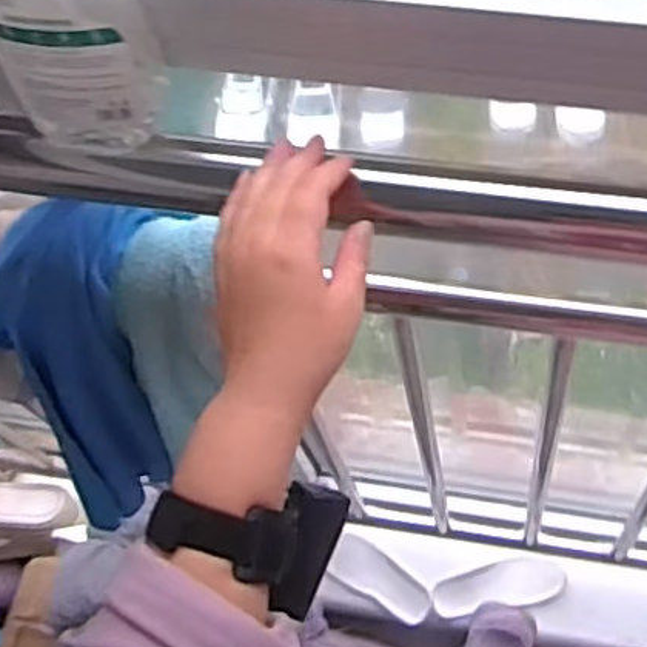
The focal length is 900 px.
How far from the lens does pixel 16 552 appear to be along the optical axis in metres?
1.497

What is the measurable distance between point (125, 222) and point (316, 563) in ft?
1.029

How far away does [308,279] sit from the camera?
48.0 cm

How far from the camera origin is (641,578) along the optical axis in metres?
1.337

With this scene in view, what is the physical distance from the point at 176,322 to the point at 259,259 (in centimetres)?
24.5

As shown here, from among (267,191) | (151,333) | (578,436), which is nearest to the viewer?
(267,191)

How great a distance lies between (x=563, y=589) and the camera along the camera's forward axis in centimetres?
140.4

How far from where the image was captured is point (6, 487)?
1.576m

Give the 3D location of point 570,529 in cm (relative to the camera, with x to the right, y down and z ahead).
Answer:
(35.0, 28.9, 127.1)

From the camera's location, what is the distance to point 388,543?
4.772 ft

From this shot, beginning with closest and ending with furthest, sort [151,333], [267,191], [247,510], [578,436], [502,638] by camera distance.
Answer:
[247,510], [267,191], [151,333], [502,638], [578,436]

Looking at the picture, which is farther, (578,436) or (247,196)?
(578,436)

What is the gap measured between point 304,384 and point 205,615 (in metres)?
0.117

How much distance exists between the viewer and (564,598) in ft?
4.610

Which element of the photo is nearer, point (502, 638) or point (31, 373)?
point (31, 373)

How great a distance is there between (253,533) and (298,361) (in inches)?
3.43

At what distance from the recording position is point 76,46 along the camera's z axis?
0.508 metres

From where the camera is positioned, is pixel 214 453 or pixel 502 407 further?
pixel 502 407

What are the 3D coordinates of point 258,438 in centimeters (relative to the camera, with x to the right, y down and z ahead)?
(-3.1, 5.6, 46.8)

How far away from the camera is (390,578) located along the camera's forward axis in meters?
1.450

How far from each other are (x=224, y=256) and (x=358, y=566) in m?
1.041

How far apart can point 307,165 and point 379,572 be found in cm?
105.5

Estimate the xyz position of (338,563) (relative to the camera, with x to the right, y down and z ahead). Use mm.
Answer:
(28, 373, 1469)
